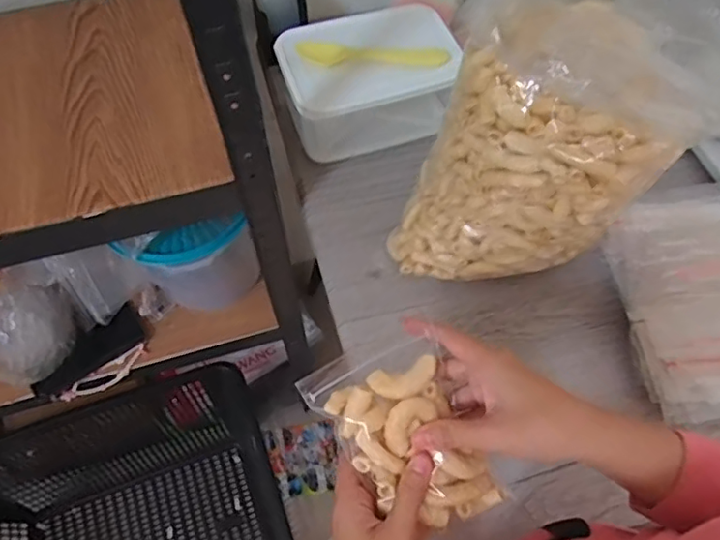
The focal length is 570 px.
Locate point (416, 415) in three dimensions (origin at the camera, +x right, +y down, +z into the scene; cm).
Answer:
(3.8, 9.7, 38.2)

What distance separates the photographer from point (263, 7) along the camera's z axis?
28.32 inches

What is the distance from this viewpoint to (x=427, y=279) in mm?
587

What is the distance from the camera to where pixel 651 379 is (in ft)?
1.745

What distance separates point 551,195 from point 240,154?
267mm

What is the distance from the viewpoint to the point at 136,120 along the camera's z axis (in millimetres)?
585

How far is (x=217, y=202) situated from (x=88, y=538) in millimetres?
1020

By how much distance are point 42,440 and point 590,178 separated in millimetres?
1077

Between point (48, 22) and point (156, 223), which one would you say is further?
point (48, 22)

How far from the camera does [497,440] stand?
350 mm

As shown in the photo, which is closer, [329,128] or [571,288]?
[571,288]

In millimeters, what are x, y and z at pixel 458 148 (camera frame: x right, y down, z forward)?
(81, -100, 470)

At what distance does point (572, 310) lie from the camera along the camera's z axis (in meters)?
0.579

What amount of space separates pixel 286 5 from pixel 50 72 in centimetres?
28.8

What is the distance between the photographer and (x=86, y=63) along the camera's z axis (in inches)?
24.63

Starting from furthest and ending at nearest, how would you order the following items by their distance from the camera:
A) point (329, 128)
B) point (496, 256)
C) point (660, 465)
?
1. point (329, 128)
2. point (496, 256)
3. point (660, 465)

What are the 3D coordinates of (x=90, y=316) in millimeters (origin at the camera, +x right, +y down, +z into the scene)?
(-361, 63, 766)

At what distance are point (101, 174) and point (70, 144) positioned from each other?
5.7 centimetres

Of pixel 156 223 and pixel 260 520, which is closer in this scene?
pixel 156 223

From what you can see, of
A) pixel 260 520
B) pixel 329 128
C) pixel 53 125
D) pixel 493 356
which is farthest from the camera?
pixel 260 520

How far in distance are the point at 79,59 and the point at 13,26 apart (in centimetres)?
8.8

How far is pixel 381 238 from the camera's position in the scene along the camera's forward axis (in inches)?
24.28

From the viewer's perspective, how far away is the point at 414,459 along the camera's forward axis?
1.245 ft
